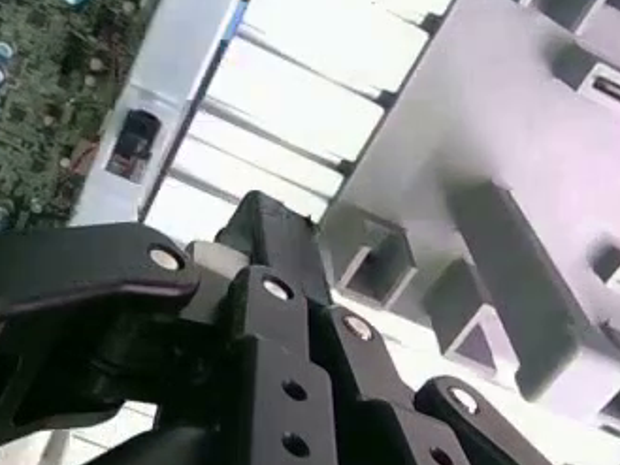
the tray seen at (x=505, y=113)–the case wall seen at (x=204, y=0) distance: 9 inches.
closest to lens, the case wall seen at (x=204, y=0) or pixel (x=234, y=272): Pixel (x=234, y=272).
the tray seen at (x=505, y=113) camera range: 15 inches.
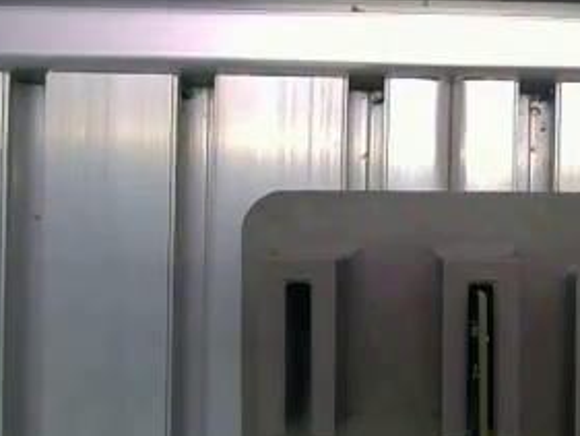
the ram stick seen at (x=481, y=375)–the desk seen at (x=81, y=354) distance: 4 inches.
closest to lens, the desk seen at (x=81, y=354) or the ram stick seen at (x=481, y=375): The ram stick.
pixel (x=552, y=408) camera range: 7 inches.
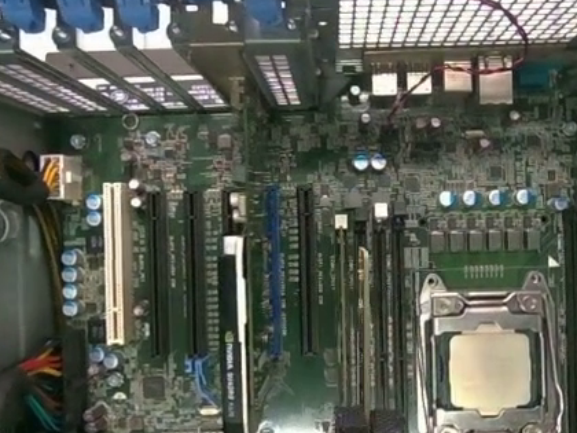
the processor socket seen at (x=489, y=367)–pixel (x=158, y=66) distance: 9 inches.
closest to lens, the processor socket seen at (x=489, y=367) or pixel (x=158, y=66): Pixel (x=158, y=66).
pixel (x=504, y=322) camera range: 11 inches.
